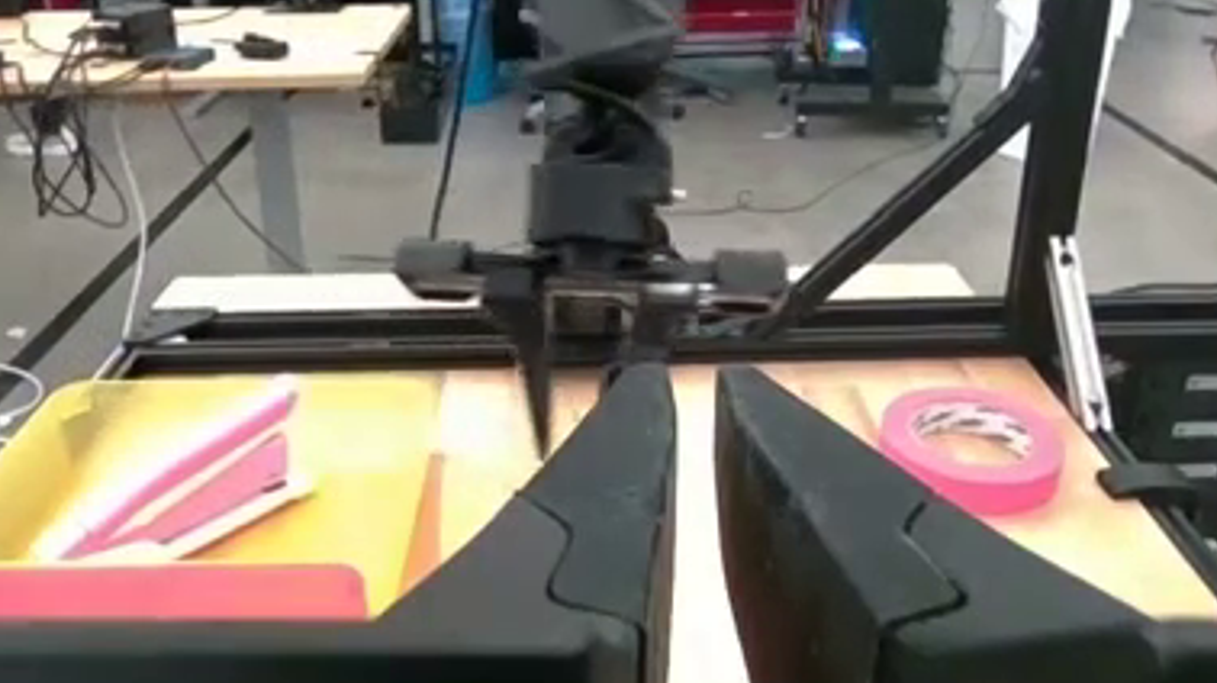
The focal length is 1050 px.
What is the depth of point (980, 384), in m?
0.807
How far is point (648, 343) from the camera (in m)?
0.484
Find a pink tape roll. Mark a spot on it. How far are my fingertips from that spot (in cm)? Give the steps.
Where the fingertips would meet: at (701, 421), depth ≈ 11.0 cm
Pink tape roll: at (993, 488), depth ≈ 66.3 cm
Forward = object depth - fingertip depth = 66.3 - 11.0 = 55.3 cm
Right of the fingertips ≈ 23.8 cm
Down from the fingertips ≈ 14.0 cm
Total distance = √(forward² + right² + down²) = √(55.3² + 23.8² + 14.0²) = 61.8 cm
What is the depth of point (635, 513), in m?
0.072
